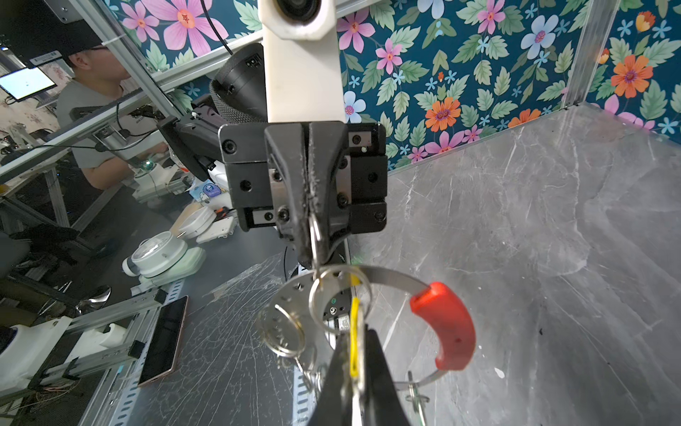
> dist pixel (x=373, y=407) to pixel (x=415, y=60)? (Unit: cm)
67.3 cm
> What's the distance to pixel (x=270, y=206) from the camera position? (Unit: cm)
15.9 cm
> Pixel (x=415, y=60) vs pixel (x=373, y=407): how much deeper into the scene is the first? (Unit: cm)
53.4 cm
